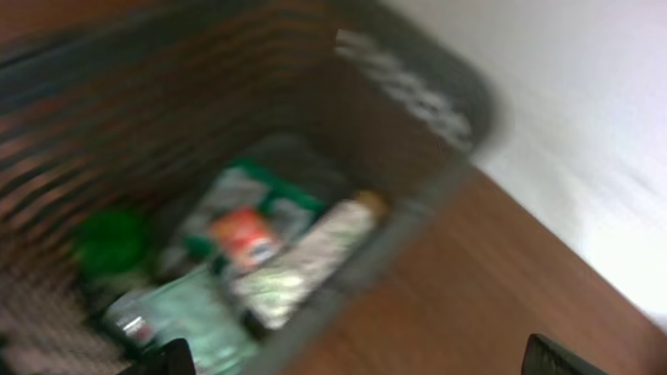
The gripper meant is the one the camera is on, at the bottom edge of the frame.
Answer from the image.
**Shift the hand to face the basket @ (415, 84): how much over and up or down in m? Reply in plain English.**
0.055m to the right and 0.017m up to line up with the basket @ (415, 84).

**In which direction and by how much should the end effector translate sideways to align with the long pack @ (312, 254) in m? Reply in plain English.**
0.062m to the left, roughly.

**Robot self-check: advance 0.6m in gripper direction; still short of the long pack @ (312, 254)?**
No

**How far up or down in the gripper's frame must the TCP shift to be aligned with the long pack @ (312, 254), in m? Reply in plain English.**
In the end effector's frame, the vertical correction needed to align with the long pack @ (312, 254) is 0.182m down.

